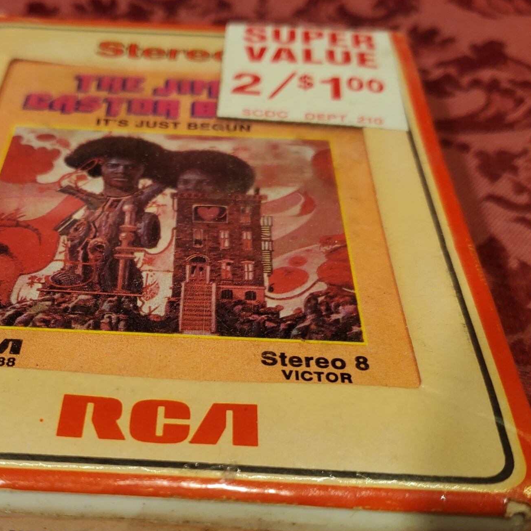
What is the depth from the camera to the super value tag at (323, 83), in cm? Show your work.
Edges: (222, 67), (399, 81)
Physical span parallel to the image plane ≈ 3.9 cm
Span in pixels = √((399 − 222)² + (81 − 67)²) = 178 px
Focal length ≈ 790 px
Distance from the camera = focal length × physical span ÷ span in pixels = 790 × 3.9 ÷ 178 = 17.3 cm
